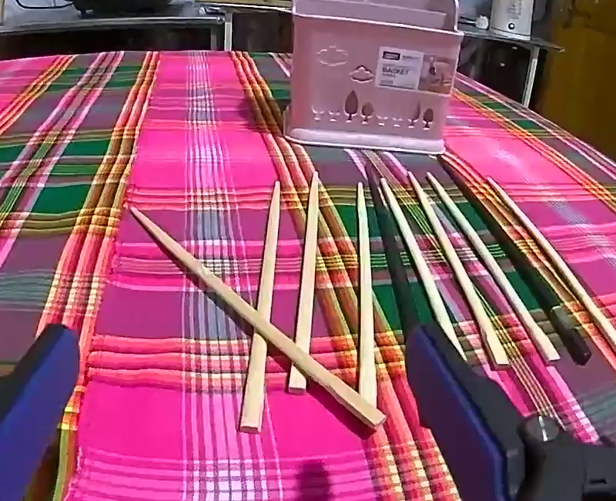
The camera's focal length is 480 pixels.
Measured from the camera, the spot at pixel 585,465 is sixty-five millimetres away.
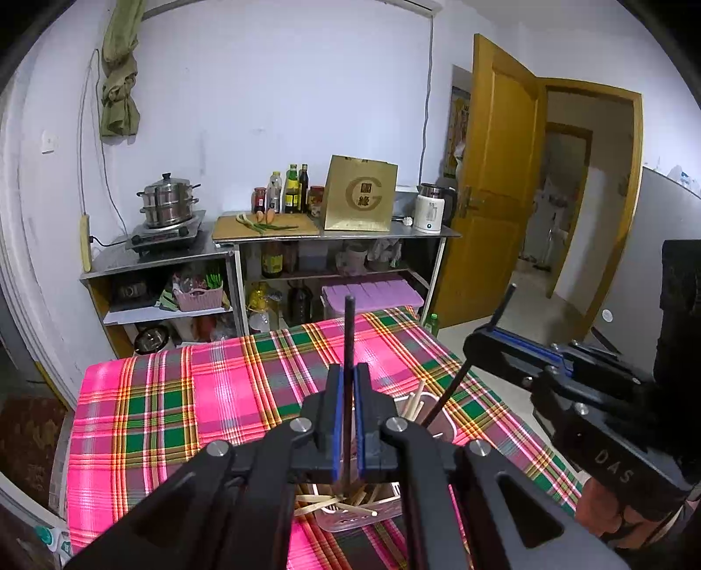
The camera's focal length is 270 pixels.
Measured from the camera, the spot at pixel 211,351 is four hundred eighty-five millimetres away.
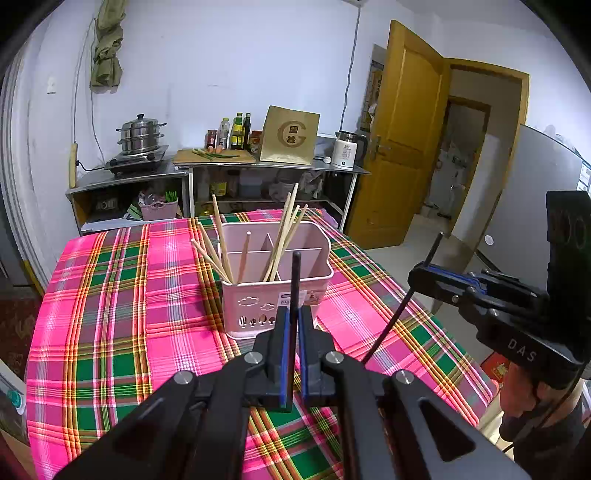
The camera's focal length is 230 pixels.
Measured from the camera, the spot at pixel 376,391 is sixty-three millimetres away.
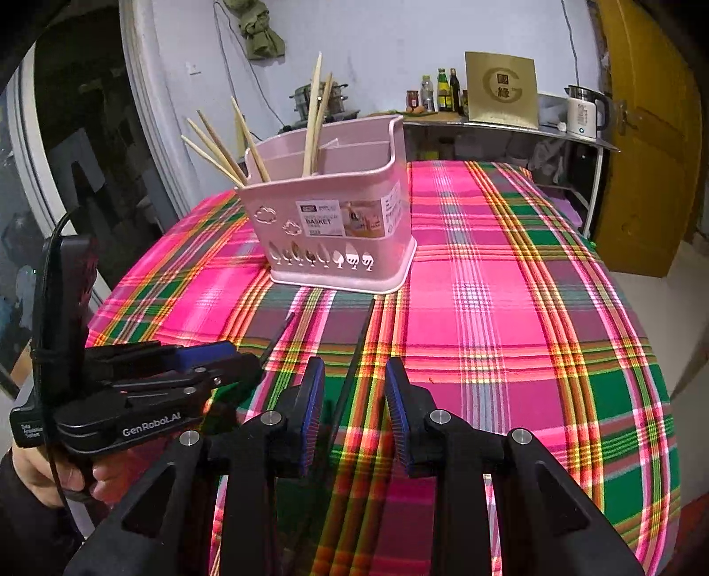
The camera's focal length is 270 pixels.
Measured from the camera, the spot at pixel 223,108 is one thousand three millimetres away.
